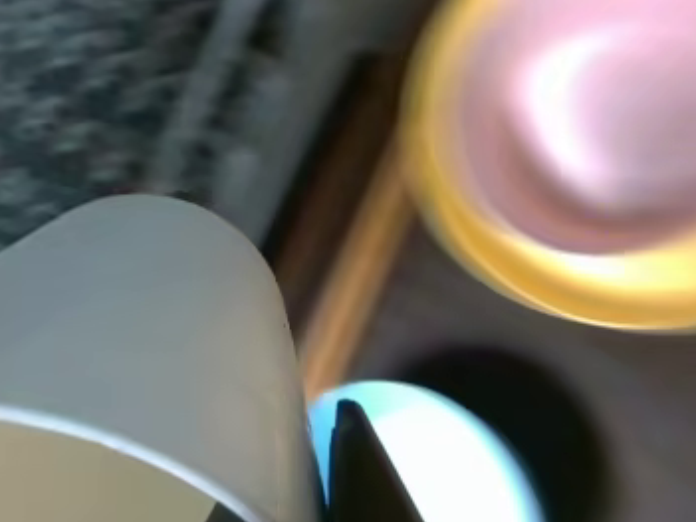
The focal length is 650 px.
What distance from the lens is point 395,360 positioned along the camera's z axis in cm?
31.8

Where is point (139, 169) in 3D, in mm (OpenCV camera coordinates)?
(-138, -60, 415)

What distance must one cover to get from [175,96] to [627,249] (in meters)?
0.282

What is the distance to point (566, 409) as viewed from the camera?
0.276 m

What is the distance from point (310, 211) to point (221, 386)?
27.0cm

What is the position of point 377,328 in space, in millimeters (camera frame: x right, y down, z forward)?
(14, 33, 324)

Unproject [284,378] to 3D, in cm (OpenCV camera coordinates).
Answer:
(-1.0, 1.7, 9.7)

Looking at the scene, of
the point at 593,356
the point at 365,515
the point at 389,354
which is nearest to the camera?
the point at 365,515

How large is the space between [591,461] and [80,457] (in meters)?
0.217

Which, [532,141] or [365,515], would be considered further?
[532,141]

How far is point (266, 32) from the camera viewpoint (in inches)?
11.05

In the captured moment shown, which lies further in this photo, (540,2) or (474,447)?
(540,2)

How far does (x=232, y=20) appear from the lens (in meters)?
0.265

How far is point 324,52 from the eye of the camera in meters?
0.309

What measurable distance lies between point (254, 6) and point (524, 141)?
0.438 feet

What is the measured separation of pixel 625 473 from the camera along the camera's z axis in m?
0.263

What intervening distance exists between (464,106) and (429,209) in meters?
0.052

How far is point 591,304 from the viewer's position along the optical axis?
265 millimetres

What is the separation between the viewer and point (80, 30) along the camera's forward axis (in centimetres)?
46.0

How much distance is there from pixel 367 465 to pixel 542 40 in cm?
26.3

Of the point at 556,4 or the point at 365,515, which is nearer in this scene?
the point at 365,515

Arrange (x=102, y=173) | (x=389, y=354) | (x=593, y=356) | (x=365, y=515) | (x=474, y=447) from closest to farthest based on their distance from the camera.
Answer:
(x=365, y=515), (x=474, y=447), (x=593, y=356), (x=389, y=354), (x=102, y=173)

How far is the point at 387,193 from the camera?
327 mm
